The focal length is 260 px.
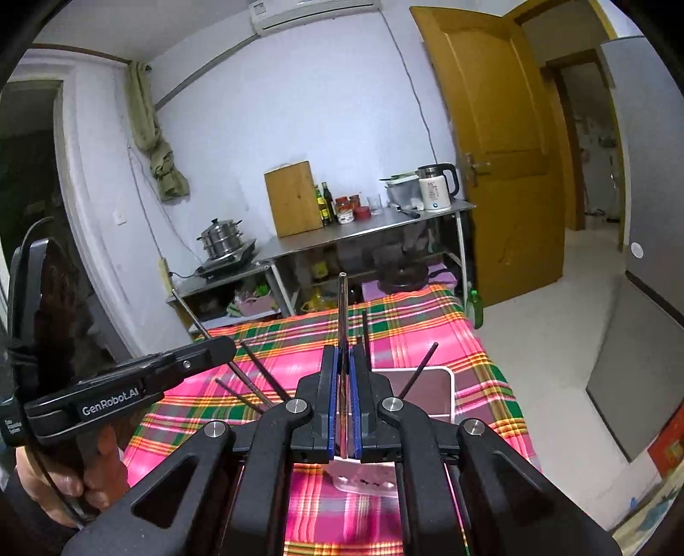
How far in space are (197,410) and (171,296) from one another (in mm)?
1194

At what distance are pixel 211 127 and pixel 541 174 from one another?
2172 millimetres

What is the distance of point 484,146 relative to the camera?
112.9 centimetres

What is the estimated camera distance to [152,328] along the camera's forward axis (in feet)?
4.016

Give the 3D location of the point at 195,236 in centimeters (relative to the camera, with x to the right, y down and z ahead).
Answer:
(-106.0, -37.3, 170.1)

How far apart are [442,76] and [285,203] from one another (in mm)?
1220

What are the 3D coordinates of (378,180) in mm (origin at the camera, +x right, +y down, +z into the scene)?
(245, -673, 1562)

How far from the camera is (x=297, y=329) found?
2.127 ft

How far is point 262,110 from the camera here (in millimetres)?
1366

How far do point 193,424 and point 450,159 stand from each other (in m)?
1.865

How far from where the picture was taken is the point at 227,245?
1423mm

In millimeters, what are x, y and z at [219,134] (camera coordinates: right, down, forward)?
(-800, -1016, 1414)

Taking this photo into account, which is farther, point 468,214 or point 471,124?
point 468,214

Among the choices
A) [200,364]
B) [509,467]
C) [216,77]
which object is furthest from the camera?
[216,77]

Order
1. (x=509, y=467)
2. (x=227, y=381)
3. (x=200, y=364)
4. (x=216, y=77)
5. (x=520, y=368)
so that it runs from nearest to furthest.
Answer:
(x=509, y=467) → (x=200, y=364) → (x=227, y=381) → (x=520, y=368) → (x=216, y=77)

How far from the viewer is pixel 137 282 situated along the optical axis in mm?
1145

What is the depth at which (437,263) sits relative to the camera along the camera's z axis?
154.2cm

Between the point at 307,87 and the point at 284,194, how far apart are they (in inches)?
29.27

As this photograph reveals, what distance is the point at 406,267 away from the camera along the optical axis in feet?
4.884

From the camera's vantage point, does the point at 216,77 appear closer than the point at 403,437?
No

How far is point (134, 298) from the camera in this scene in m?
1.117

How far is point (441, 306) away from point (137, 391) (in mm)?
575

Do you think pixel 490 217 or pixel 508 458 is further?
pixel 490 217
